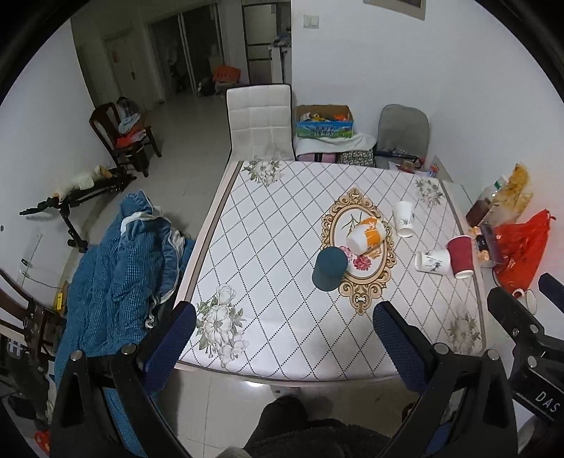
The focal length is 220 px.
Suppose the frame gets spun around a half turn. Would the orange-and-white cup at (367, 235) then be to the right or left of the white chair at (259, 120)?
left
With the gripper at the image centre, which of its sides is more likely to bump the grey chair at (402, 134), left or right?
right
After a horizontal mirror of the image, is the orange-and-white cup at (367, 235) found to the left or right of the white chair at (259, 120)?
left
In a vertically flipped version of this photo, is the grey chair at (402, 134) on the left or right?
right
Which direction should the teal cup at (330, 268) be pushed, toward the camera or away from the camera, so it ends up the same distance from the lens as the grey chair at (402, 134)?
away from the camera
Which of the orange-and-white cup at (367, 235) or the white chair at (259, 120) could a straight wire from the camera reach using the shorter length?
the orange-and-white cup
